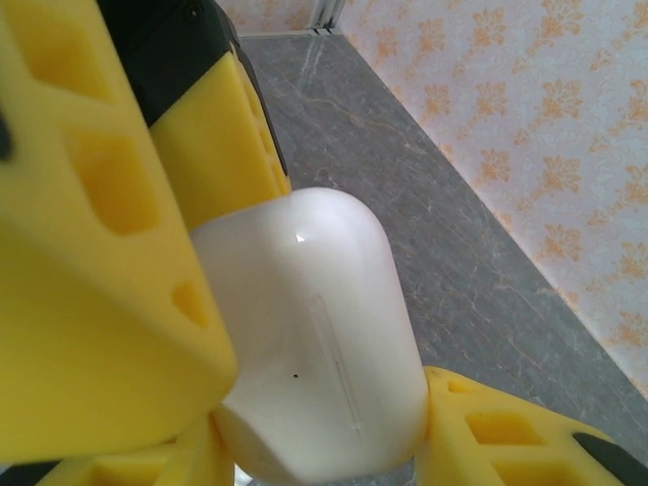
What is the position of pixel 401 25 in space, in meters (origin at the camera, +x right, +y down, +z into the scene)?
(0.127, -0.355, 0.642)

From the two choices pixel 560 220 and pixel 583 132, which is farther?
pixel 560 220

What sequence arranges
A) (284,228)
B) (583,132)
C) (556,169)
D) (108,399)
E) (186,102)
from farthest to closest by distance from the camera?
(556,169)
(583,132)
(186,102)
(284,228)
(108,399)

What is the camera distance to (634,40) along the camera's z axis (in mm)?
419

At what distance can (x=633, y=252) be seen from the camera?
0.48m

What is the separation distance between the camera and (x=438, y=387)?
0.262ft

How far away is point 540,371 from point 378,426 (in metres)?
0.47

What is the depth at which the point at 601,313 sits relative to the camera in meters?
0.53

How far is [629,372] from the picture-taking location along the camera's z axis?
0.52 meters

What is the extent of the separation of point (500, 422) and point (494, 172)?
22.95 inches

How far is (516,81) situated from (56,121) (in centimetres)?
60.4

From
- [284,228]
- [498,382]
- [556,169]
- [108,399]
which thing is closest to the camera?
[108,399]

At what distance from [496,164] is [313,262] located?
0.59m

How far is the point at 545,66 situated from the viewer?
49.4 cm

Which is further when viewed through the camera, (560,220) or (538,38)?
(560,220)

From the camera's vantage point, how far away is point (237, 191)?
0.318ft

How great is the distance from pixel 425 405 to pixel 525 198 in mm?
568

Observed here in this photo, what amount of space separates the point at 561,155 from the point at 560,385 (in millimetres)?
286

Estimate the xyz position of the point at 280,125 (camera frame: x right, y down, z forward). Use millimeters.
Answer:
(-58, -157, 534)

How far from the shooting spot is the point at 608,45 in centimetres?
43.7

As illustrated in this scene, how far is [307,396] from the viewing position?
0.07 m

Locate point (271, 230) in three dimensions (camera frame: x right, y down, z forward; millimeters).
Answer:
(-9, -2, 69)

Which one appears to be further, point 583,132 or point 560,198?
point 560,198
